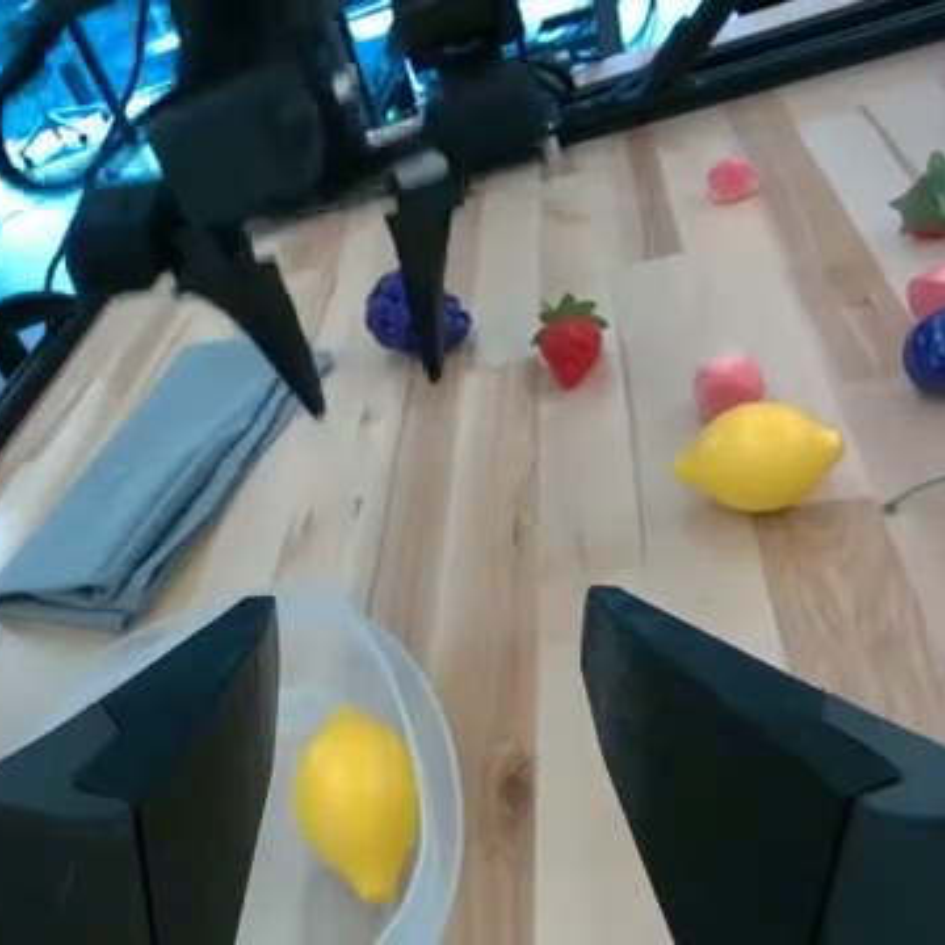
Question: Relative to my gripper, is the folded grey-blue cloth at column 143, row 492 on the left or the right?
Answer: Left, no doubt.

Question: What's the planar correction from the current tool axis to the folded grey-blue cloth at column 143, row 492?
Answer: You'd move 12.8 cm left and 11.7 cm down.

